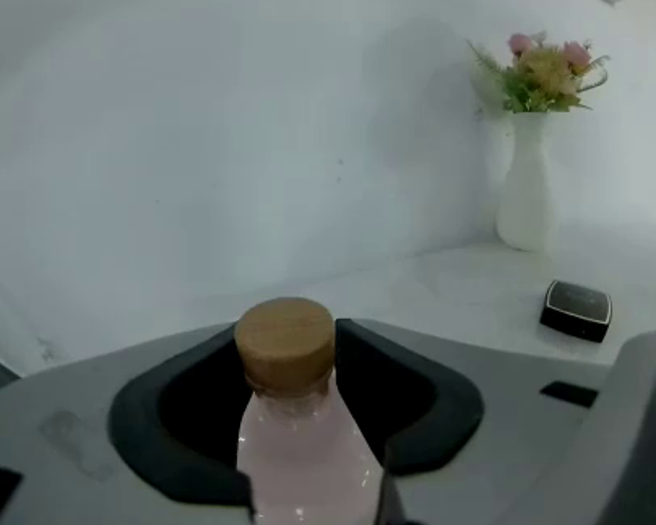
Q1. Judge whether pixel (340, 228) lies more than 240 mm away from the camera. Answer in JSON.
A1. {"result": true}

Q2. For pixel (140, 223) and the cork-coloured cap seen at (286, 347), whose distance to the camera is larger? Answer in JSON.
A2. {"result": "pixel (140, 223)"}

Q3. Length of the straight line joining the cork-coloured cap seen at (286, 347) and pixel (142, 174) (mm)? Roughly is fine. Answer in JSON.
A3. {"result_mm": 421}

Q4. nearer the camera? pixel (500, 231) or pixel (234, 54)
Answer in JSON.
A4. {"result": "pixel (234, 54)"}

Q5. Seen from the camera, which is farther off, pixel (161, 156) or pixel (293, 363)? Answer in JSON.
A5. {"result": "pixel (161, 156)"}

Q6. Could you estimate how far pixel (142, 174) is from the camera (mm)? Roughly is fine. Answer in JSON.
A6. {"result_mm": 323}

